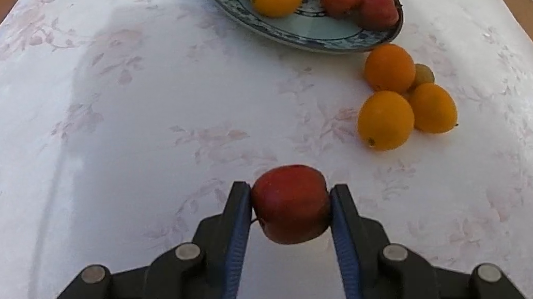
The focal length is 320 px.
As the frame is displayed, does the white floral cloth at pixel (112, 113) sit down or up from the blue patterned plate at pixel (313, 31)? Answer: Down
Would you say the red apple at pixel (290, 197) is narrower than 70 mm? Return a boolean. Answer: True
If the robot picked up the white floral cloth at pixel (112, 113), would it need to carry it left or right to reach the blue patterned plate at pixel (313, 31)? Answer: Right
